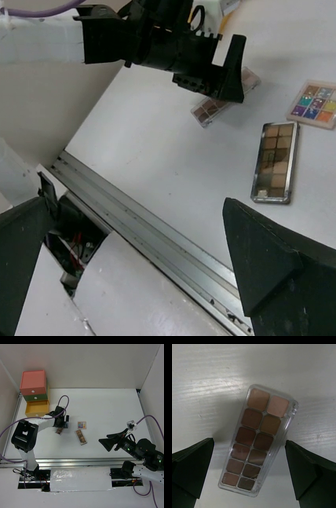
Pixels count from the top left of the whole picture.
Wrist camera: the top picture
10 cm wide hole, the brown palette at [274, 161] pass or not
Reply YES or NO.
YES
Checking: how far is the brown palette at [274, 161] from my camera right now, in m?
0.447 m
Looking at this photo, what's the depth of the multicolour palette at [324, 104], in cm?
44.4 cm
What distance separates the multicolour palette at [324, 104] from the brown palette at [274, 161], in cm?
11.1 cm
